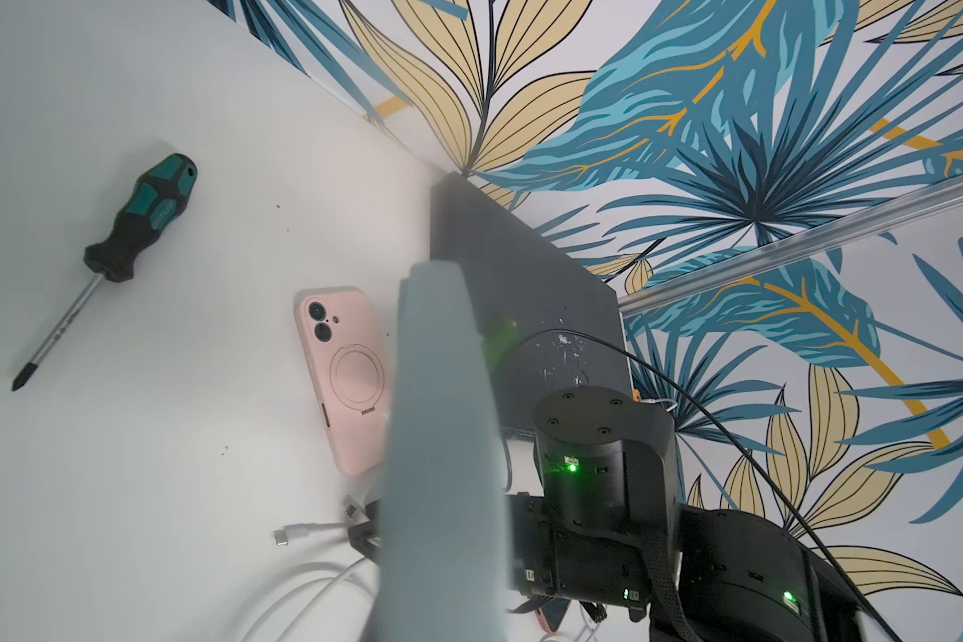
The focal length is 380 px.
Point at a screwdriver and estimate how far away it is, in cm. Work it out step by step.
Location: (119, 237)
Endpoints: (11, 388), (188, 158)
Apparent size = √((188 − 11)² + (388 − 158)²) = 290 px
Actual size ≈ 16.9 cm
Depth = focal length × actual size / apparent size = 380 × 16.9 / 290 = 22.1 cm
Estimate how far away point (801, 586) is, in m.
0.173
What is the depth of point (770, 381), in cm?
67.3
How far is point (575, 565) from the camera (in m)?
0.206
